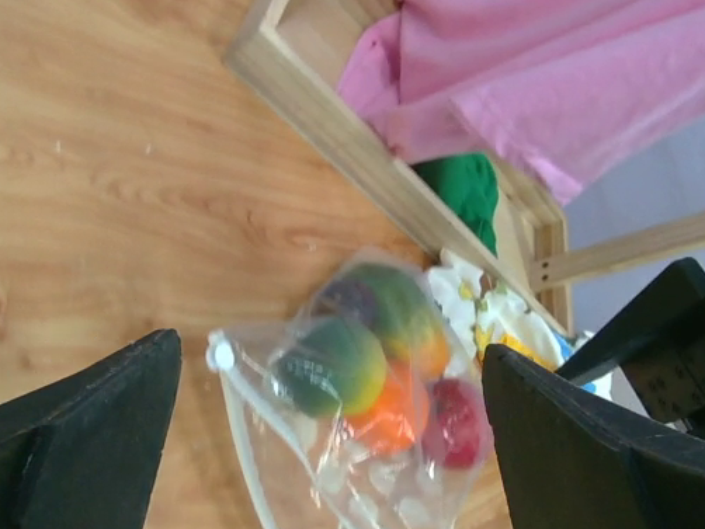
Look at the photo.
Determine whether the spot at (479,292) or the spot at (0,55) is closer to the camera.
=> The spot at (0,55) is nearer.
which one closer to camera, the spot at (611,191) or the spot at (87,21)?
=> The spot at (87,21) is the nearer one.
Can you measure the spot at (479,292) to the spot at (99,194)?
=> Just about 42.1 cm.
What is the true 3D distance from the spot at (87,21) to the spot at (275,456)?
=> 34.2 cm
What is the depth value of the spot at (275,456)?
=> Estimated at 39.4 cm.
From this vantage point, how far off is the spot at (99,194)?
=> Somewhere near 35.4 cm.
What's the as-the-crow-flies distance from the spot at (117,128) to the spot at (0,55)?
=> Just about 7.9 cm.
